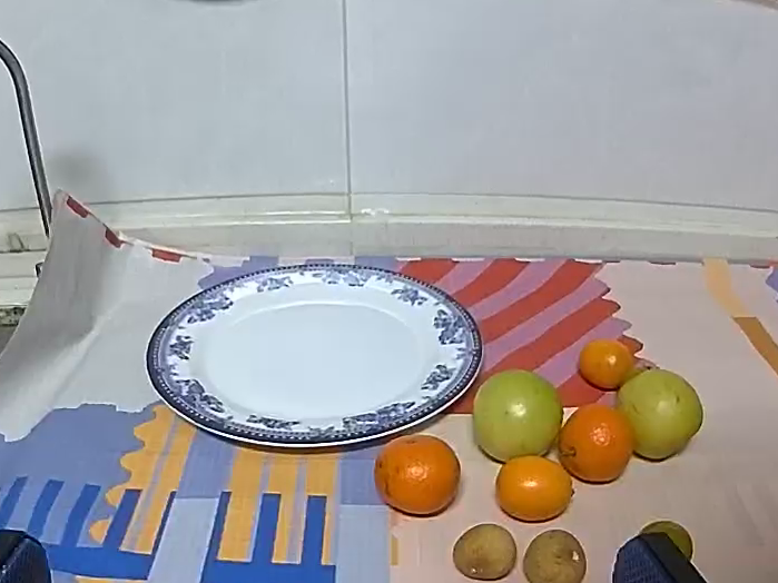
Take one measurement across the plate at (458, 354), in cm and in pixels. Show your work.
True size ≈ 21.8 cm
Opposite edges: (146, 356), (482, 356)
Size in the image = 482 − 146 = 336 px
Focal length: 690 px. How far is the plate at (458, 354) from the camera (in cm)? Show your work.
Distance from the camera = focal length × true size ÷ size in the image = 690 × 21.8 ÷ 336 = 44.8 cm
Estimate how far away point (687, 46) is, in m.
0.46
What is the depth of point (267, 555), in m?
0.31
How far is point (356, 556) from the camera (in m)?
0.31
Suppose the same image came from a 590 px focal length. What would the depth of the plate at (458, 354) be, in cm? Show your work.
Distance from the camera = focal length × true size ÷ size in the image = 590 × 21.8 ÷ 336 = 38.3 cm
